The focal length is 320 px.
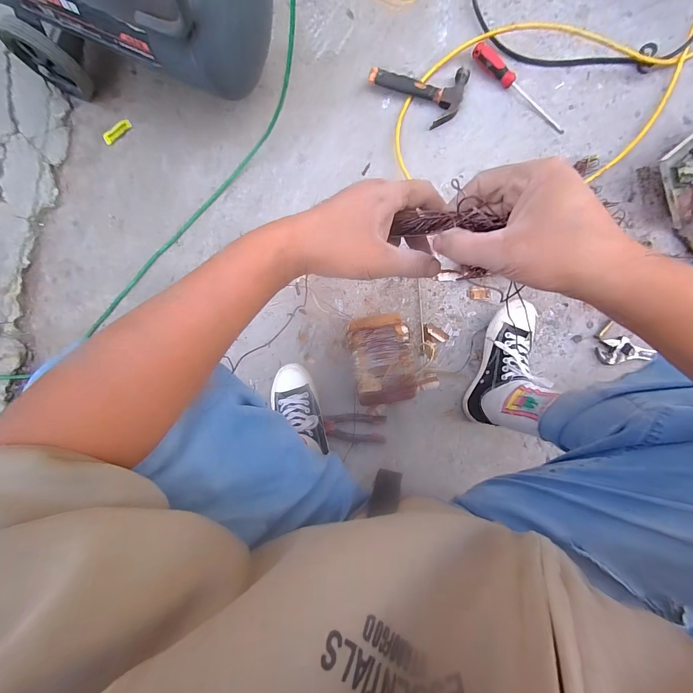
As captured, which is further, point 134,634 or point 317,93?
point 317,93

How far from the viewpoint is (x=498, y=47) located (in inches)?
25.31

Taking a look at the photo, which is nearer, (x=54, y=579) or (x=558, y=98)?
(x=54, y=579)

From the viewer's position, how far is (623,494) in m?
0.322

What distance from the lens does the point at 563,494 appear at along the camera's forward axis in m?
0.362

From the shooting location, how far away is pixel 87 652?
11.9cm

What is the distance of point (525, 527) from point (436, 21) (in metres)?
0.940

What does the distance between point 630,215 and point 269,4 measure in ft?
2.600

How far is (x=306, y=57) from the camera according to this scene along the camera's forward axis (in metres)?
0.678

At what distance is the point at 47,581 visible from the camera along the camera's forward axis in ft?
0.405

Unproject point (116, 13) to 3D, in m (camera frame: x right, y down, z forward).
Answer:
(-0.348, -0.503, 0.480)

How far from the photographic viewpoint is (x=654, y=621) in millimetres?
177

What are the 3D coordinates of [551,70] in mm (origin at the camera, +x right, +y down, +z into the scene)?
(425, -573, 659)

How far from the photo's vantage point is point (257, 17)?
0.532m

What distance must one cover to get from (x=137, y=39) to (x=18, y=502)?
2.269 ft

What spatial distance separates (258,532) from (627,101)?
3.319 ft

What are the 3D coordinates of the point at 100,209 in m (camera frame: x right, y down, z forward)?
(-0.529, -0.296, 0.684)

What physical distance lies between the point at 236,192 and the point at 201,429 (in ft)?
1.897

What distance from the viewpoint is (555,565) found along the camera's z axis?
0.610ft

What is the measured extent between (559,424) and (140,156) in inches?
37.69
